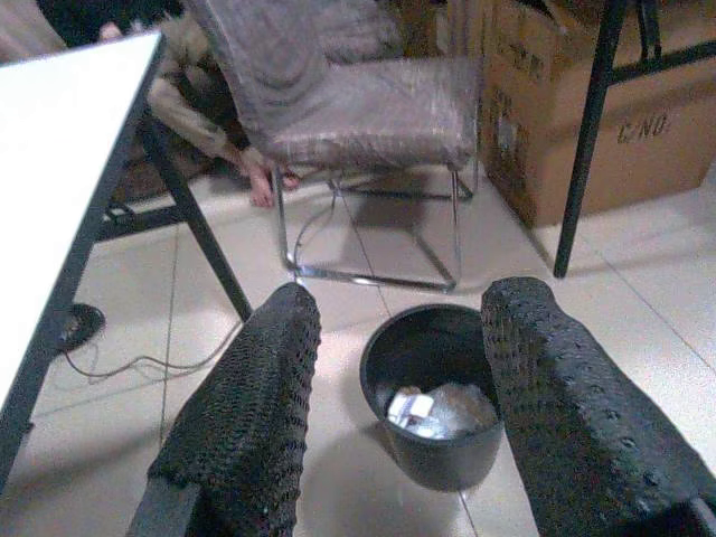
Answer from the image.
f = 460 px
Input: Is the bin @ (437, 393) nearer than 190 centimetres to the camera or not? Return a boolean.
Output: True
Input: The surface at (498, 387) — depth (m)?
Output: The surface at (498, 387) sits about 0.092 metres away.
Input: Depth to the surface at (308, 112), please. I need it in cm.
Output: It's 95.9 centimetres away.
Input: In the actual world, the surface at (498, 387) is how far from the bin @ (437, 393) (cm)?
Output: Just about 78.8 centimetres.
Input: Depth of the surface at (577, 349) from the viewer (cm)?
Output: Roughly 6.7 centimetres from the viewpoint.
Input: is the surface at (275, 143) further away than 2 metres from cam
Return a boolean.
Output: False
